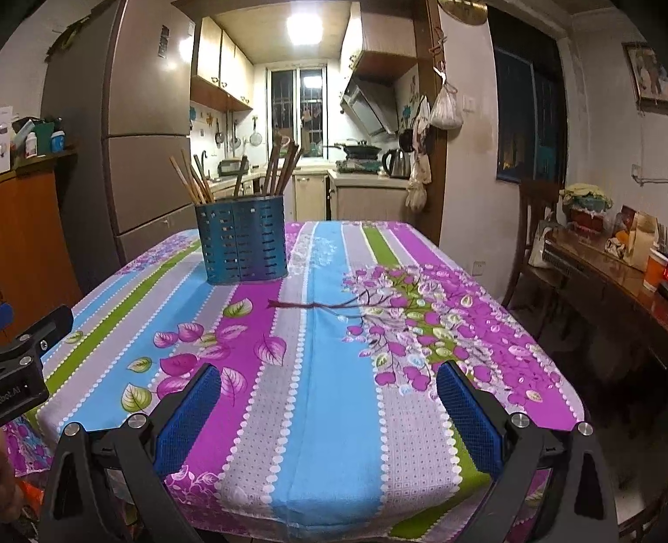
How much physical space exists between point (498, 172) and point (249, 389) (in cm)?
171.9

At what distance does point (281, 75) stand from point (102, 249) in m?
3.338

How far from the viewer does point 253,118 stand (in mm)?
3019

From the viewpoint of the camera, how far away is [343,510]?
0.423ft

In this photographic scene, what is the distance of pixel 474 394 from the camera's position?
0.080m

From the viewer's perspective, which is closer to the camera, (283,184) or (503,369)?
(503,369)

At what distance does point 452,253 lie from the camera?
1521 mm

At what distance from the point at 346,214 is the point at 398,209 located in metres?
0.338

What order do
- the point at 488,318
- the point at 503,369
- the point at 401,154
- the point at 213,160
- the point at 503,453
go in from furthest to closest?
1. the point at 213,160
2. the point at 401,154
3. the point at 488,318
4. the point at 503,369
5. the point at 503,453

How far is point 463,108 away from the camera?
1178 millimetres

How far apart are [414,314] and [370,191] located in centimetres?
141.7

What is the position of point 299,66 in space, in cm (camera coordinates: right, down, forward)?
(-43.3, -274.0, 281.4)

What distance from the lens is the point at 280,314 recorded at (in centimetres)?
35.4

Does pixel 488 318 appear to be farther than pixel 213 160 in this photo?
No

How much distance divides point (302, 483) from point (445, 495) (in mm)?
105

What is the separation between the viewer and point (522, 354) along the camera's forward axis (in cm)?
25.5

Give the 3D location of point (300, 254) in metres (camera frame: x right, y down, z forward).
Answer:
(-0.069, -0.036, 0.564)

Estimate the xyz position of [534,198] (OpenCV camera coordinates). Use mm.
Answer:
(1323, -498, 1377)

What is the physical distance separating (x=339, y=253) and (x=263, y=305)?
23.8 cm

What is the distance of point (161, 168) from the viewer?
90.5 cm

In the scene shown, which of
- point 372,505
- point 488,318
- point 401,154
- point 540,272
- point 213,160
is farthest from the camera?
point 213,160

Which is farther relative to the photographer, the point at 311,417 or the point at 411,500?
the point at 311,417

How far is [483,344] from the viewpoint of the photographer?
0.279m
